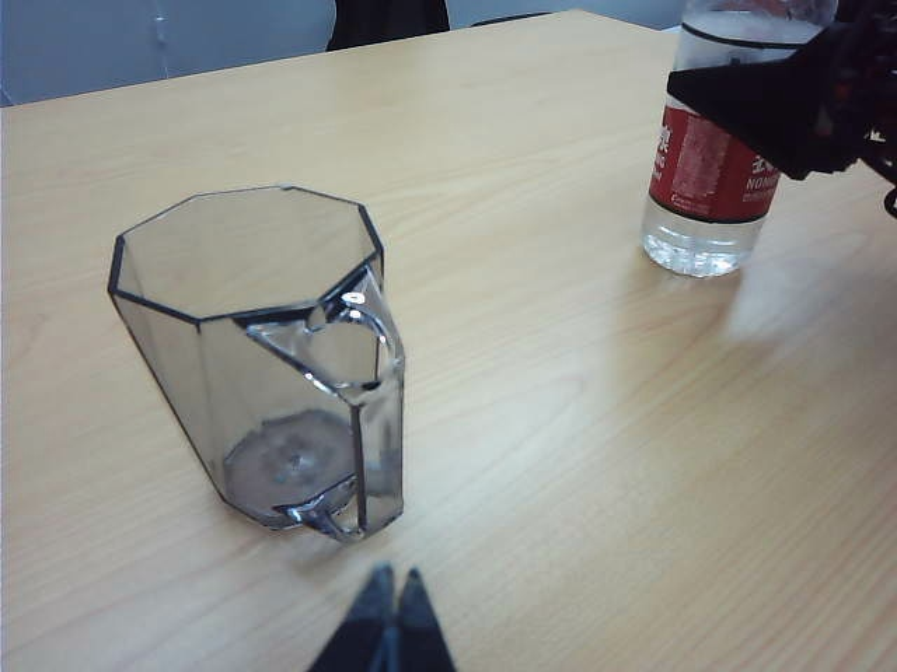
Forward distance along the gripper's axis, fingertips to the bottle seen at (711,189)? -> Estimated 10.6 inches.
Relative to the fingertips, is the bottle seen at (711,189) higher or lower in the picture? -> In the picture, the bottle seen at (711,189) appears higher than the fingertips.
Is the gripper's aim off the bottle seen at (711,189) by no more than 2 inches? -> No
